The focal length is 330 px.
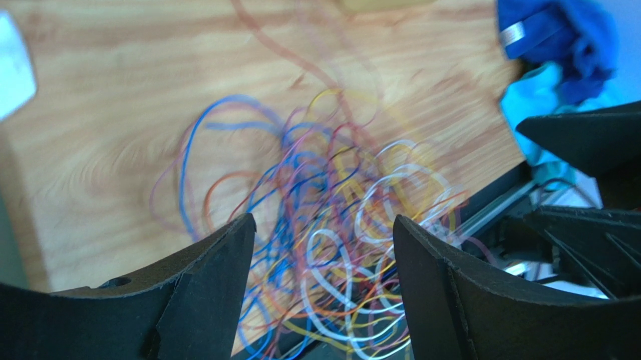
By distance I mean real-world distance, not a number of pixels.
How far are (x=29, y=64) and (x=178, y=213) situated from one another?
132 mm

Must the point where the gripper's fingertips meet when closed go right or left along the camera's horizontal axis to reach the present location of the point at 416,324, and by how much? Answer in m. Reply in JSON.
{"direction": "right", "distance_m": 0.032}

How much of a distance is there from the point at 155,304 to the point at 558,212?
0.200m

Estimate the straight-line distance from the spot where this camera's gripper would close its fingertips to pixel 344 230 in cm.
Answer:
19.1

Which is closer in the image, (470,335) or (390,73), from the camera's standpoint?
(470,335)

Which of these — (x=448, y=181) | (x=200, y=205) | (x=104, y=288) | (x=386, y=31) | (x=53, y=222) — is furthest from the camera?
(x=448, y=181)

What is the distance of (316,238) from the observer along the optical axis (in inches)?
12.47

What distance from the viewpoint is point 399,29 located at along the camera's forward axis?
0.402m

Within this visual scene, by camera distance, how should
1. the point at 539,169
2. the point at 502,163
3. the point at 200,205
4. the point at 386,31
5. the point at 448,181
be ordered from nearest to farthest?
the point at 200,205 → the point at 386,31 → the point at 448,181 → the point at 502,163 → the point at 539,169

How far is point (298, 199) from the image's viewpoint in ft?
1.012

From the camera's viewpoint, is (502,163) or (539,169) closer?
(502,163)

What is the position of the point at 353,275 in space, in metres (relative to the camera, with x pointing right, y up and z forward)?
(0.030, -0.095, 0.335)

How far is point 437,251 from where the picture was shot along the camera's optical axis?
0.099 m

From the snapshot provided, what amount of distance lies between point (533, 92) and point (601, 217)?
44.1 centimetres

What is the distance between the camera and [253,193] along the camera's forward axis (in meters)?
0.286

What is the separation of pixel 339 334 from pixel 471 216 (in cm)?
26.6

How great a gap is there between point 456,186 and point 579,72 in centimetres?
28.7

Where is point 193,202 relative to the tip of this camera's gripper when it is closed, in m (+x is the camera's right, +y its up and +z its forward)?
(-0.104, 0.003, 0.109)

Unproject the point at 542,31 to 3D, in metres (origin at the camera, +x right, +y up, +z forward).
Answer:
(0.352, 0.246, 0.521)

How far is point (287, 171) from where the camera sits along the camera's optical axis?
0.998 ft

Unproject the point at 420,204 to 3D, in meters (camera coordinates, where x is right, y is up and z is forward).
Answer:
(0.119, -0.026, 0.403)

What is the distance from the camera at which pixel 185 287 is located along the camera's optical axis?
0.248ft

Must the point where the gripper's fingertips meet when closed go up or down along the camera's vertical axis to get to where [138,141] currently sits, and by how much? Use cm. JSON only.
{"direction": "up", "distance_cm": 5.0}

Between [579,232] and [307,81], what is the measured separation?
0.822ft

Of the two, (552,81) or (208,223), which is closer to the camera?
(208,223)

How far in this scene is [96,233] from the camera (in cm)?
22.3

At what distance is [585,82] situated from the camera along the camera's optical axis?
507 mm
